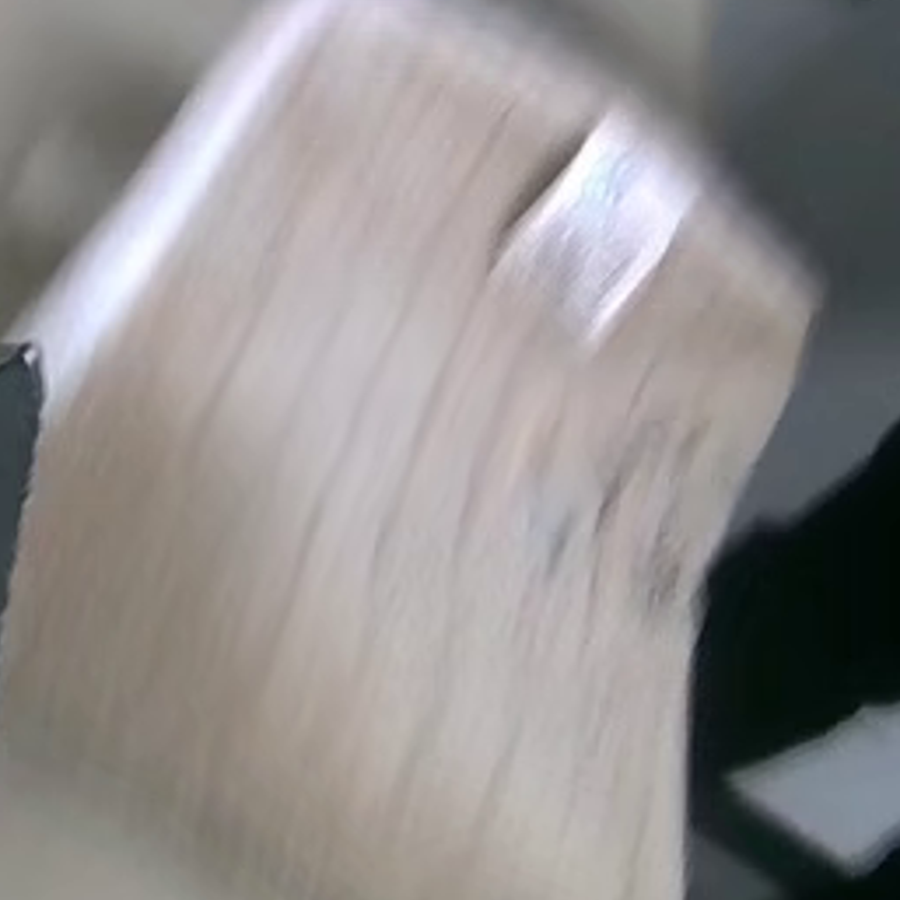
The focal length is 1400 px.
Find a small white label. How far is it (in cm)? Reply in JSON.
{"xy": [597, 232], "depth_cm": 24.9}
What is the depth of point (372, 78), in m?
0.240
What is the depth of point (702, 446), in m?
0.252
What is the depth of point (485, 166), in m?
0.245
